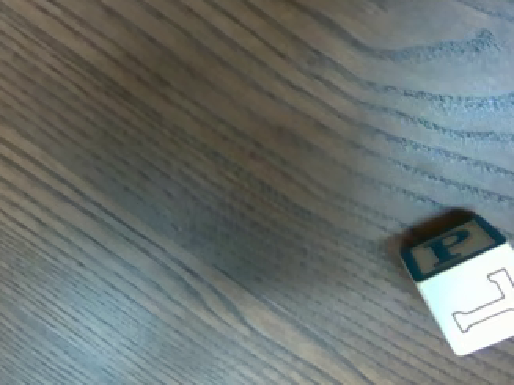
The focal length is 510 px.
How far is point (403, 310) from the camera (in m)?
0.196
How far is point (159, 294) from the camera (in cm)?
21.5
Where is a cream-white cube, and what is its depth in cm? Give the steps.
Pixel: (475, 286)
Opposite edges: (445, 231), (502, 339)
Size in pixels = √((502 − 445)² + (339 − 231)²) = 122 px
True size ≈ 3.9 cm
Distance = focal length × true size ÷ size in pixels = 510 × 3.9 ÷ 122 = 16.3 cm
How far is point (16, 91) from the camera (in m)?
0.198
